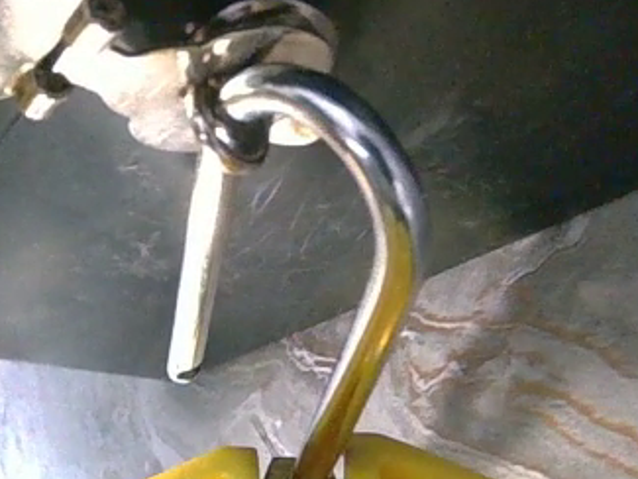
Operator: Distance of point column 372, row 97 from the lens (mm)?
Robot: The depth is 79 mm.
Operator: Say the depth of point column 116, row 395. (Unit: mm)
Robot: Around 205 mm.
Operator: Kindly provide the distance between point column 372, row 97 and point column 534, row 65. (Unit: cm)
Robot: approx 1.6 cm
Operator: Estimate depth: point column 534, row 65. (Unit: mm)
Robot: That's 76 mm.
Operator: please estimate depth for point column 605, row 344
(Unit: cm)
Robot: Looks like 9.7 cm.
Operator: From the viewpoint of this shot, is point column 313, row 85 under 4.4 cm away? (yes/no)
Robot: no
